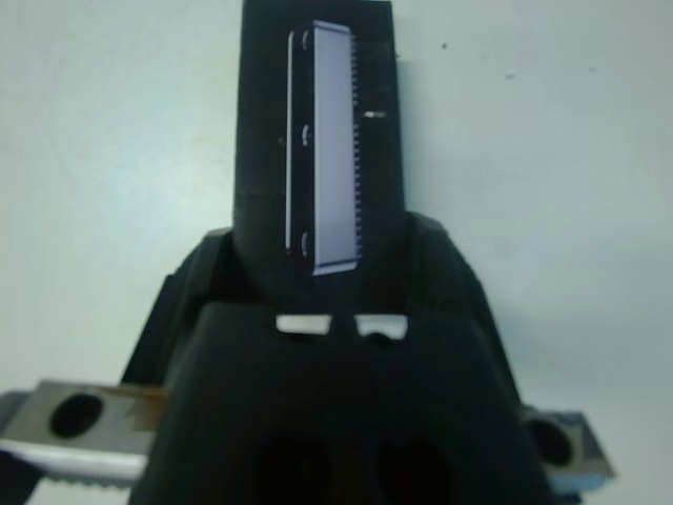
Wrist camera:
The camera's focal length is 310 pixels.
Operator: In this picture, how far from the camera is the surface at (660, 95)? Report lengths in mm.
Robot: roughly 116 millimetres
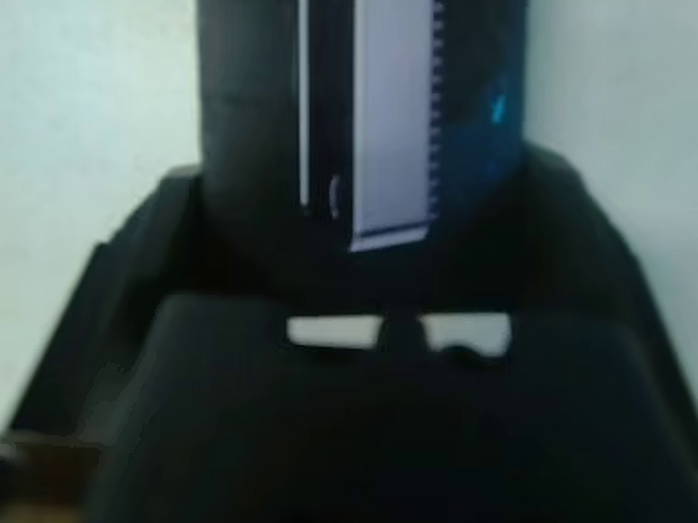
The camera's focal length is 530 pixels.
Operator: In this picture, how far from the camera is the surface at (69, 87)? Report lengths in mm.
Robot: roughly 105 millimetres
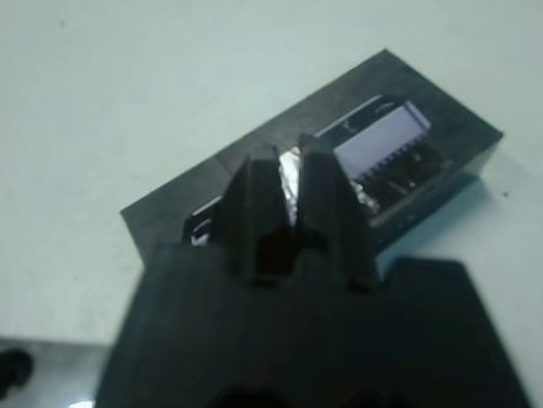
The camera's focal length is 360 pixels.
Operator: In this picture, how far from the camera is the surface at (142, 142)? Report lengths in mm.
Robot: roughly 138 millimetres
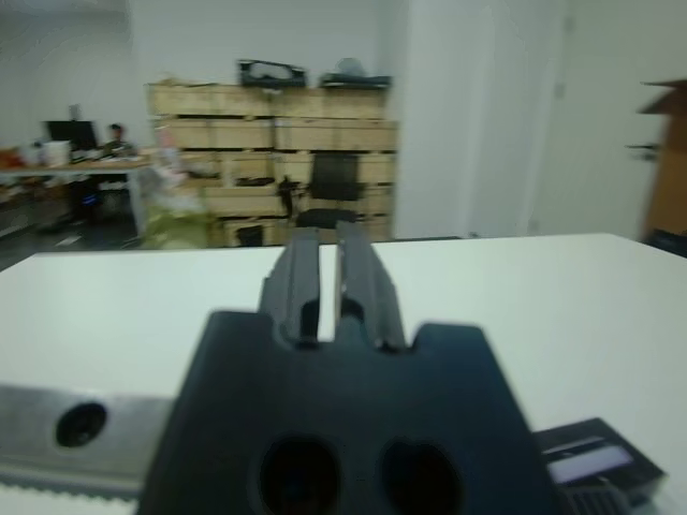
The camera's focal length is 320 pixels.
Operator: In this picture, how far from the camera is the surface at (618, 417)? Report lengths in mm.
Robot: roughly 267 millimetres
